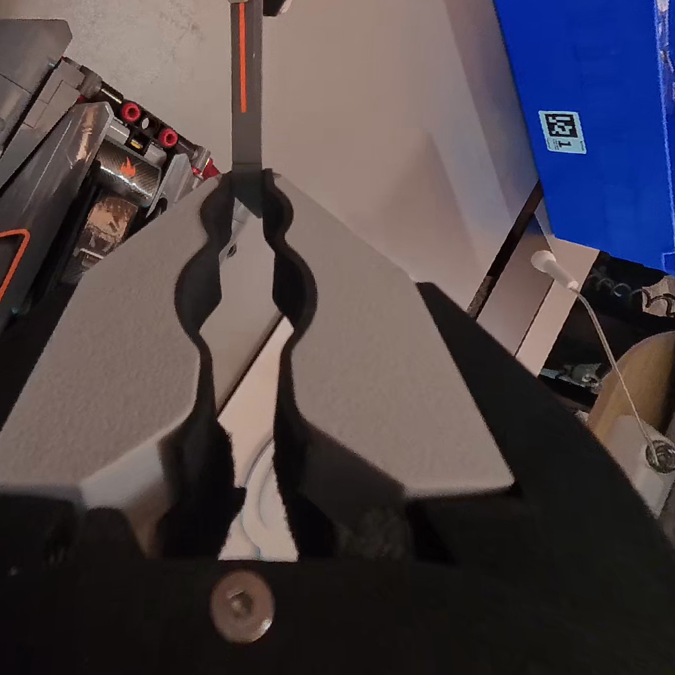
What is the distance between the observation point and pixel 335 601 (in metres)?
0.06

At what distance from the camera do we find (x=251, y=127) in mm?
129

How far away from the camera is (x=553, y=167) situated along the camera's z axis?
47.4 centimetres

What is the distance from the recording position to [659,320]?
1842 mm

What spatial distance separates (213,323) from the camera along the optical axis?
0.943ft

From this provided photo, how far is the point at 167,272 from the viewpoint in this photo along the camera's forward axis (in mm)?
92

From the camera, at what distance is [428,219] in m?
0.40

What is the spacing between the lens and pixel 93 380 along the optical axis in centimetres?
7.4

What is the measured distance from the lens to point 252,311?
0.30 m
